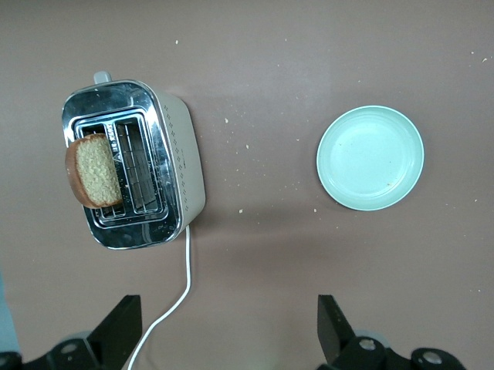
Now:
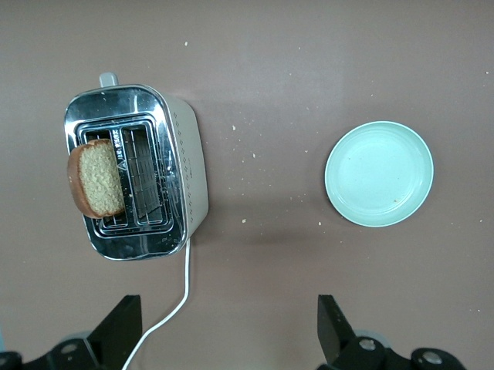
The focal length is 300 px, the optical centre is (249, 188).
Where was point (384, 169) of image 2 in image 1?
[376, 154]
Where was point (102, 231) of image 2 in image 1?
[101, 222]
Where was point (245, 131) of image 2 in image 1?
[237, 123]
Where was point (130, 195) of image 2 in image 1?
[126, 185]
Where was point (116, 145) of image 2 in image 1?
[111, 138]
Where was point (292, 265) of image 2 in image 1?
[291, 253]
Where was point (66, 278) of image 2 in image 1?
[74, 275]
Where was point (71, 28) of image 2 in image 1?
[68, 34]
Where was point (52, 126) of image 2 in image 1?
[54, 128]
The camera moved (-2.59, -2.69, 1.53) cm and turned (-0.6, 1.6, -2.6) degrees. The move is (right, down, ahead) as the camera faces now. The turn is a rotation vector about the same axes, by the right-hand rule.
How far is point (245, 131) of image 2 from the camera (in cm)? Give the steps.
Same point in image 1: (237, 123)
Lens distortion: small
Corrected for the turn = (237, 123) rotated by (0.6, -1.6, 2.6) degrees = (232, 119)
Disparity in x = 232 - 245 = -13 px
Pixels from centre = 232 - 249 = -17 px
Depth = (focal length · move right - pixels from centre · move ahead) / disparity = (300 · (-2.59) - (-17) · 1.53) / (-13) = (-777 - (-26.01)) / (-13) = -750.99 / (-13) = 57.8 cm
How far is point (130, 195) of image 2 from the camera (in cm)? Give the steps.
Same point in image 1: (126, 185)
Lens distortion: small
Corrected for the turn = (126, 185) rotated by (0.6, -1.6, 2.6) degrees = (116, 176)
Disparity in y = 176 - 195 = -19 px
Pixels from centre = 176 - 188 = -12 px
Depth = (focal length · move down - pixels from centre · move ahead) / disparity = (300 · (-2.69) - (-12) · 1.53) / (-19) = (-807 - (-18.36)) / (-19) = -788.64 / (-19) = 41.5 cm
